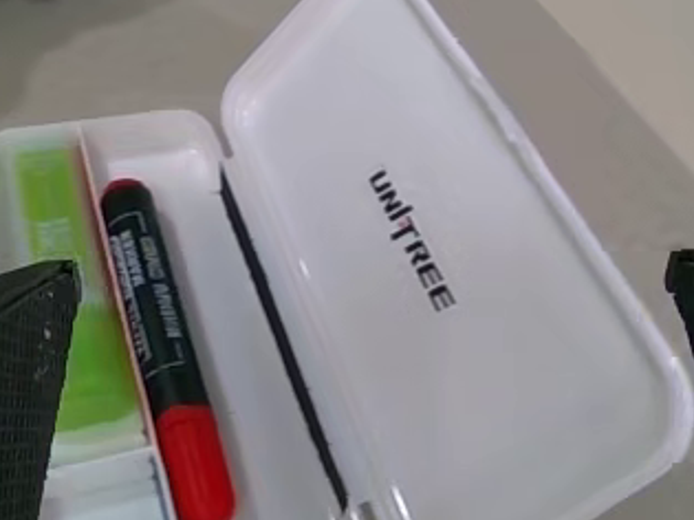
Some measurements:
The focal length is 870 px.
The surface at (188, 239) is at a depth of 30 cm.
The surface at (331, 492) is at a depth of 25 cm.
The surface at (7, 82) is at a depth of 35 cm.
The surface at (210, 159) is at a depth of 32 cm.
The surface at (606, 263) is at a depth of 21 cm.
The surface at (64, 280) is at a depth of 10 cm.
